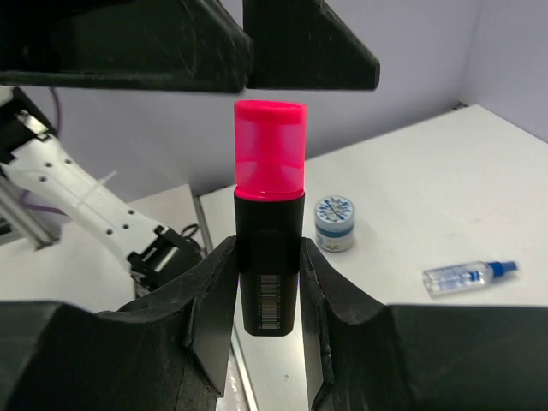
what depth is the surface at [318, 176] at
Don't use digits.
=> Seventy centimetres.
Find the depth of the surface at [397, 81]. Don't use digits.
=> Seventy-six centimetres.
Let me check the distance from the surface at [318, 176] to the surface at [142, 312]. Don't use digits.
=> Sixty-five centimetres.
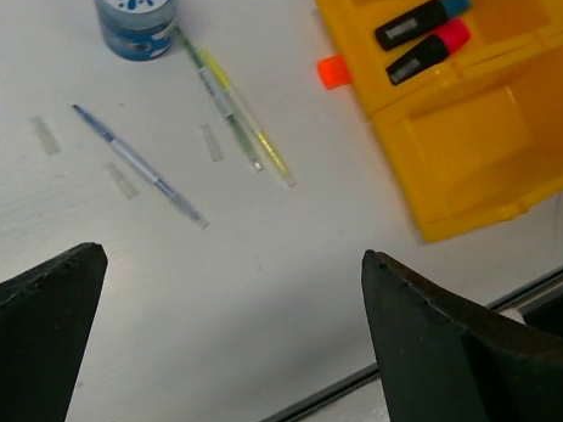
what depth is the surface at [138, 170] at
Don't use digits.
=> Thirty-eight centimetres.
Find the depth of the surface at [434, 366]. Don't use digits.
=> Nine centimetres.
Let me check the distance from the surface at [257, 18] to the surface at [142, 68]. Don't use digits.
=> Twelve centimetres.
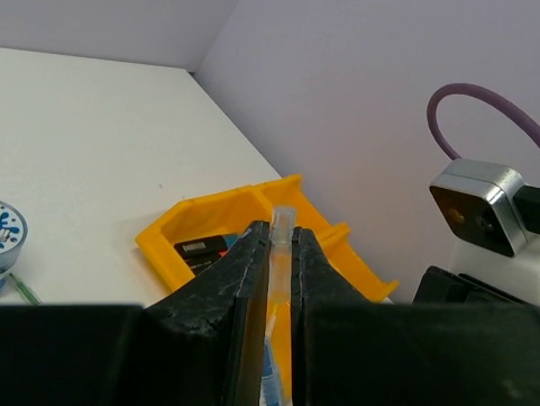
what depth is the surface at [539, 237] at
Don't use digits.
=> Twenty centimetres.
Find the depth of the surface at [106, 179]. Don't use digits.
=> Fifty-nine centimetres.
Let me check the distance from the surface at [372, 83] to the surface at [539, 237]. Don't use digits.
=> Sixty-three centimetres.
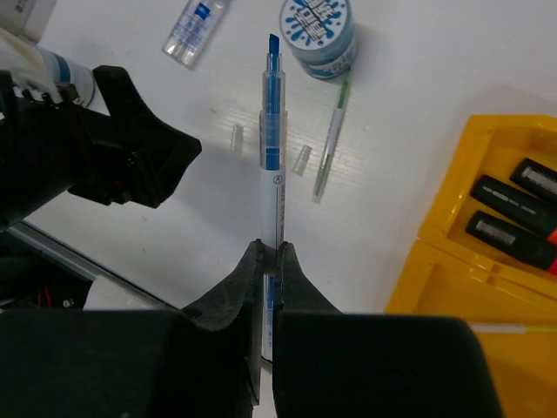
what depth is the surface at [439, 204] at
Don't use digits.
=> Thirty centimetres.
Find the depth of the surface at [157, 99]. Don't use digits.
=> Forty-two centimetres.
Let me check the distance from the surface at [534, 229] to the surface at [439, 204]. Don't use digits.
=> Nine centimetres.
